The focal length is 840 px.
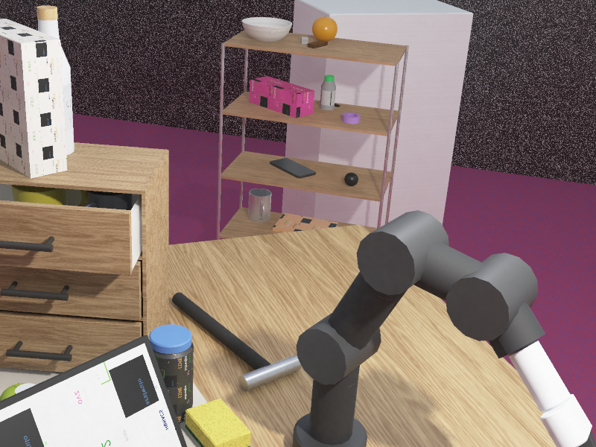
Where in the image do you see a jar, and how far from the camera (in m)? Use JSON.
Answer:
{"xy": [175, 364], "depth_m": 1.220}

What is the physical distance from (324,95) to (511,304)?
1645 mm

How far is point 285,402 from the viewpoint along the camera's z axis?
1342 millimetres

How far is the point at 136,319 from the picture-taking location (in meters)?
1.316

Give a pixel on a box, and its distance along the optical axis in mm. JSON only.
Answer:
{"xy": [31, 101], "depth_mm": 1213}

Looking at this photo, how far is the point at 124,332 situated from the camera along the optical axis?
1327mm

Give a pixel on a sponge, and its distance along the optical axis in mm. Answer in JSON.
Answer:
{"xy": [217, 425], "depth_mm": 1223}

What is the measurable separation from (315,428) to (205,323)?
1.247 feet

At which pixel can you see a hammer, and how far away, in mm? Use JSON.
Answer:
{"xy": [239, 348], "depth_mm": 1437}

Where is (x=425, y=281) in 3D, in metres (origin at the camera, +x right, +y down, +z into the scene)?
(0.156, 0.071, 1.026)

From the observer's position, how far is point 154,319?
1.397 metres

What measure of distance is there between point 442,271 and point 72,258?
1.778 ft

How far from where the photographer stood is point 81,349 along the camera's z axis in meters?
1.344

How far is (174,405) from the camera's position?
4.100 feet

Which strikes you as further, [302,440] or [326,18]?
[326,18]

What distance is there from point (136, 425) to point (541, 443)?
61.8 centimetres

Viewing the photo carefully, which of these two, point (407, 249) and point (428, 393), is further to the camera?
point (428, 393)

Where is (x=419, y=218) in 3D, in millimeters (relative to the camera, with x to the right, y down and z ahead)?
(153, -6, 1051)

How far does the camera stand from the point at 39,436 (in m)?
1.032

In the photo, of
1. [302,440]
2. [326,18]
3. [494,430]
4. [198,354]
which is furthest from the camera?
[326,18]

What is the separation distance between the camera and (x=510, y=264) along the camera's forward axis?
102.9cm
